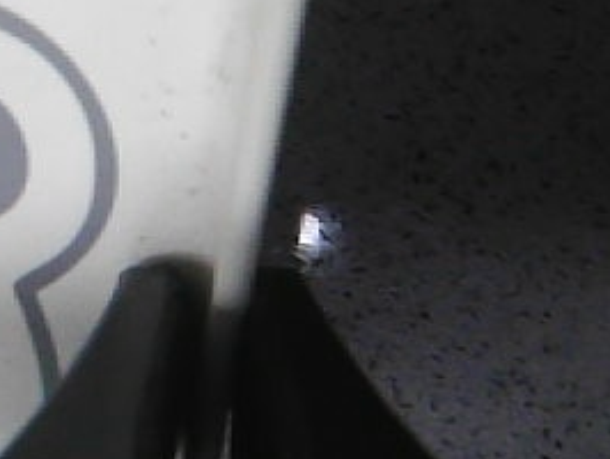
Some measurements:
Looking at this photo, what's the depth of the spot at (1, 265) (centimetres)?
About 12.3 centimetres.

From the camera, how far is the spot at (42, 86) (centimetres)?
Maybe 11.5 centimetres.

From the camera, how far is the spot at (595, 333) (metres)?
Looks like 0.257 metres.

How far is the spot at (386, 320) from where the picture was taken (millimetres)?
261 millimetres, roughly.

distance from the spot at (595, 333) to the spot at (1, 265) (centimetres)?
About 16.5 centimetres.

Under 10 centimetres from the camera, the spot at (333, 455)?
yep

